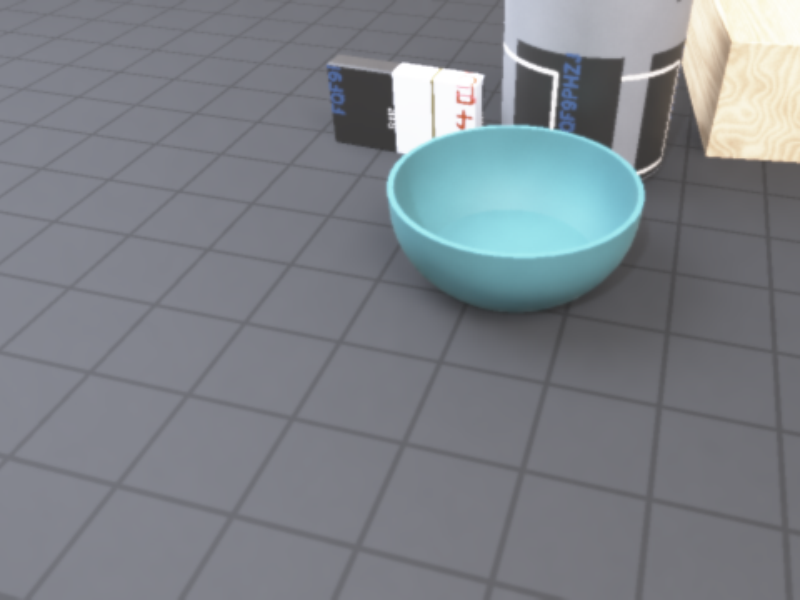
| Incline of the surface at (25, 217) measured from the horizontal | 0 degrees |
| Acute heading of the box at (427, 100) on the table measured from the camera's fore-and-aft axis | 64 degrees |
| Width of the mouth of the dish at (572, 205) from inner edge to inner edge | 8.4 cm |
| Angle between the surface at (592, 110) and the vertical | 0 degrees |
